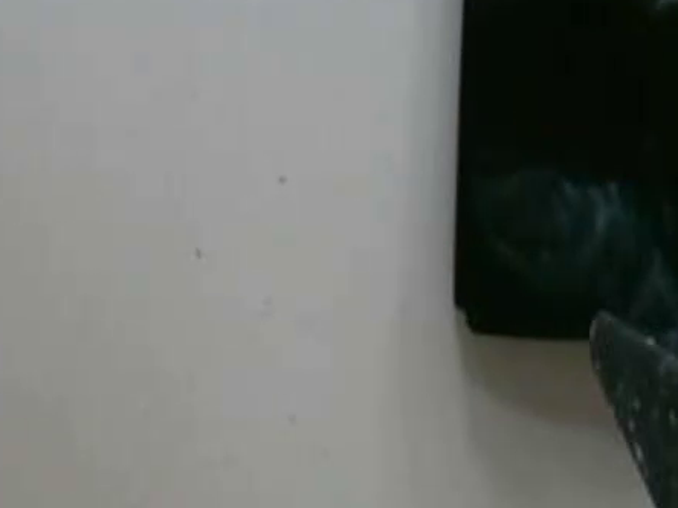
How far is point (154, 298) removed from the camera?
23.09 inches

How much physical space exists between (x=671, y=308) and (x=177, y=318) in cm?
35.4

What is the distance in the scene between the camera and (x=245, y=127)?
576 millimetres

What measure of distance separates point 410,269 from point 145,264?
0.681ft

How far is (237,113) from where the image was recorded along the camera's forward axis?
57.5cm

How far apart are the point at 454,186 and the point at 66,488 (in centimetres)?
36.9

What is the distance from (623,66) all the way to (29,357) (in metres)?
0.471

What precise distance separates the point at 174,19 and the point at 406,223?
0.212 m

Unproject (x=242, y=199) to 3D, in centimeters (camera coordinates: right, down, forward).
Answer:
(-7.7, -3.2, 58.1)

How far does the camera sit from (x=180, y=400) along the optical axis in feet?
1.953

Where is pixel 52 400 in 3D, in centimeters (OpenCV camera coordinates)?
(-24.0, 9.1, 59.3)

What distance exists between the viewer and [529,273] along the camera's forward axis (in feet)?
1.819

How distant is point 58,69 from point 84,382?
190mm

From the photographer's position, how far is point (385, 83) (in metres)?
0.578

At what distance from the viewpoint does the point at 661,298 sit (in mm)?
539

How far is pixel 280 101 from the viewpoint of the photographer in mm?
576

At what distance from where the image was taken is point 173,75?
57.0 centimetres

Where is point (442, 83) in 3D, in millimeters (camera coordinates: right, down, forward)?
(73, -94, 579)
